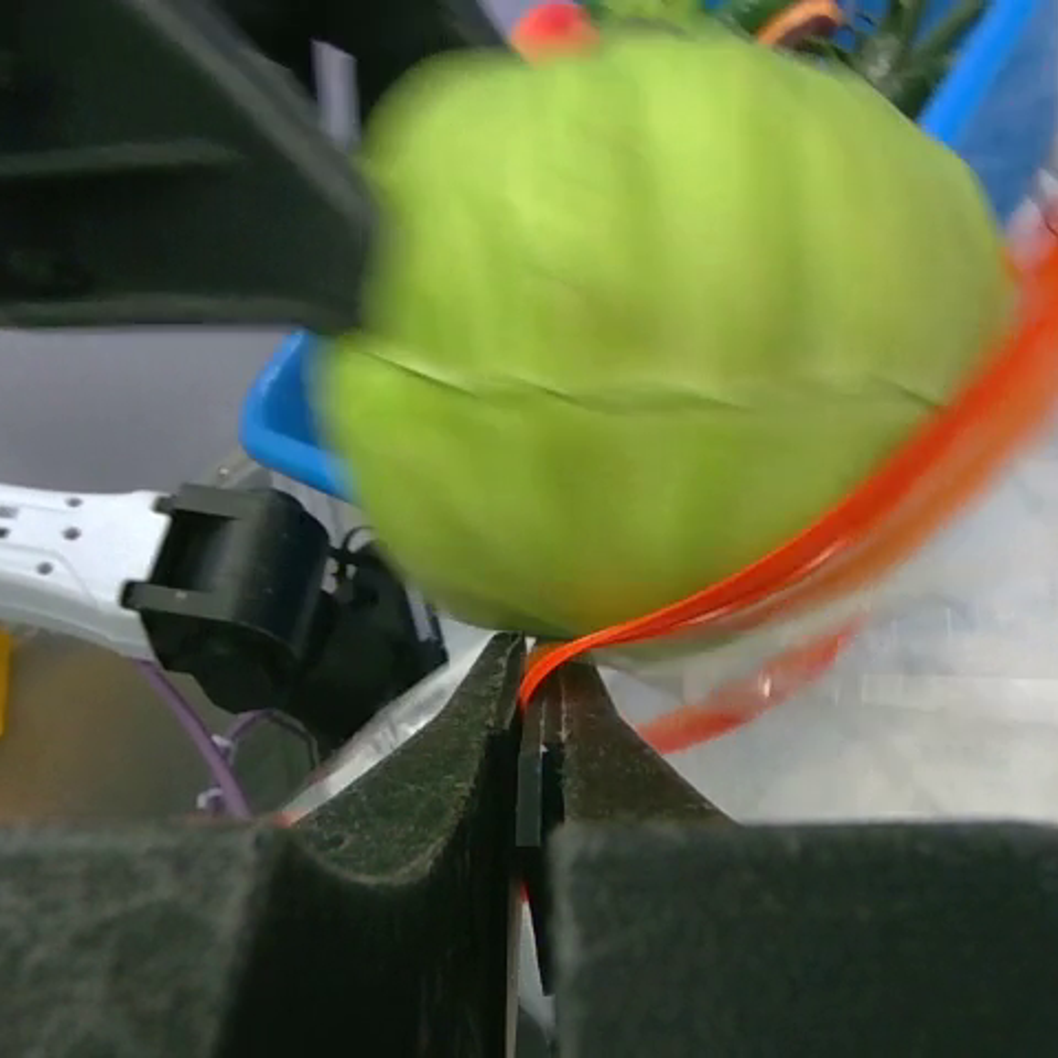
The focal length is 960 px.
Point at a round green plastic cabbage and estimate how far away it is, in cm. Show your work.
Location: (693, 285)
Endpoints: (535, 68), (768, 550)
Apparent span = sqrt((768 - 535)^2 + (550 - 68)^2) = 535 px
Real span ≈ 6.9 cm
Distance = focal length * real span / apparent span = 960 * 6.9 / 535 = 12.4 cm
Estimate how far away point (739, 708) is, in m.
0.40
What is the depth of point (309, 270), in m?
0.13
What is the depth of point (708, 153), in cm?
11.4
